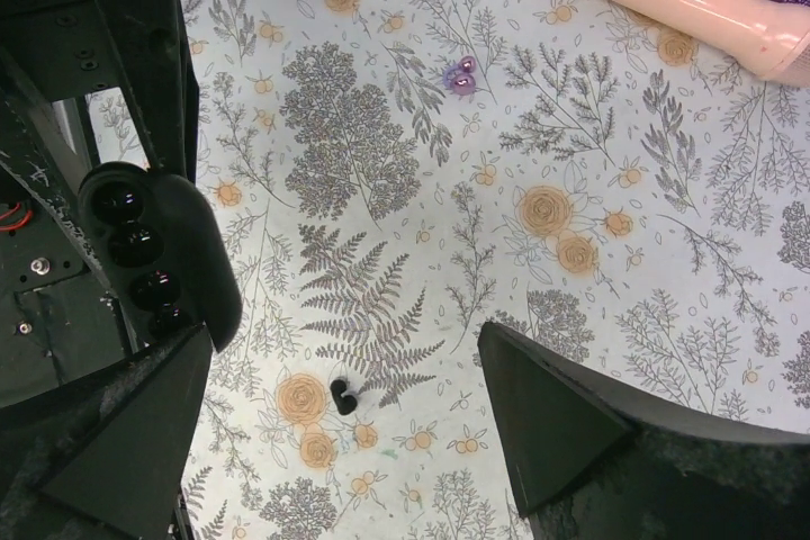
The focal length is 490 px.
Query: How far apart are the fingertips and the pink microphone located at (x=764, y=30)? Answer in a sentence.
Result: Distance from the claw tips to the pink microphone located at (x=764, y=30) is estimated at 385 mm.
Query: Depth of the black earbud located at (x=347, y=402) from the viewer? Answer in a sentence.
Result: From the viewpoint of this photo, the black earbud located at (x=347, y=402) is 368 mm away.
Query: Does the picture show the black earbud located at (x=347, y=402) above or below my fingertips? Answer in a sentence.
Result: The black earbud located at (x=347, y=402) appears below the fingertips in the picture.
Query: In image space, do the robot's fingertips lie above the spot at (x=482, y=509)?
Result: Yes.
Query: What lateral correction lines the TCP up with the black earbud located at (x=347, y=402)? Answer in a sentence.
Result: The side offset from the fingertips to the black earbud located at (x=347, y=402) works out to 1 mm right.
